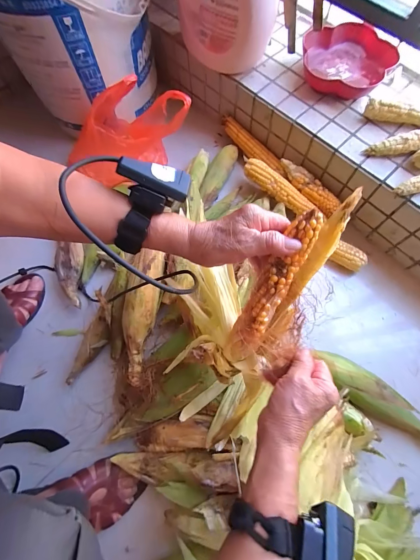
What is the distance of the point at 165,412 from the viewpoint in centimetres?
42.4

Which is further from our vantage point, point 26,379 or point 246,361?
point 26,379

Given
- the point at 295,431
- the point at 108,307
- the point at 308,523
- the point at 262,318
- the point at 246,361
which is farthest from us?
the point at 108,307

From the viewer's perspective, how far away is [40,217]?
0.796 ft

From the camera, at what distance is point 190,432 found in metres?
0.42

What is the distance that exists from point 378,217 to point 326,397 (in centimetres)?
41.6

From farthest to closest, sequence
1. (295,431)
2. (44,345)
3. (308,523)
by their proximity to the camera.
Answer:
(44,345) → (295,431) → (308,523)

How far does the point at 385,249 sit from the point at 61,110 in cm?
75.7

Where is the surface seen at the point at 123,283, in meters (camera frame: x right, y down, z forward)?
(-0.150, 0.006, 0.470)

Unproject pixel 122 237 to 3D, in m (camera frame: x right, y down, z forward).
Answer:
(-0.088, -0.042, 0.269)

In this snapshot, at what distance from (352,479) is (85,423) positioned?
1.486ft

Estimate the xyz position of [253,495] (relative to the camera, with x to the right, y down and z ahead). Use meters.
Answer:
(0.037, 0.185, 0.232)

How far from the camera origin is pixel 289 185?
54.9cm

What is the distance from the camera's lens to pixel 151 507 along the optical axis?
44.9 centimetres

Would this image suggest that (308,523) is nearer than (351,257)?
Yes

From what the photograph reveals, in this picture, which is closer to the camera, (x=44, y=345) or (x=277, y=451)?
(x=277, y=451)

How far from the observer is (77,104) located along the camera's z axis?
1.838ft

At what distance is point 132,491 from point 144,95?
781 millimetres

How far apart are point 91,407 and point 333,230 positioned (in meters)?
0.48

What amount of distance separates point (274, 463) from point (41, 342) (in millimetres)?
466

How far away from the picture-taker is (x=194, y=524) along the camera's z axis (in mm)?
375

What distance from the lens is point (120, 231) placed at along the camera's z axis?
0.26 m

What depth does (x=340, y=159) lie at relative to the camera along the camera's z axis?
19.61 inches
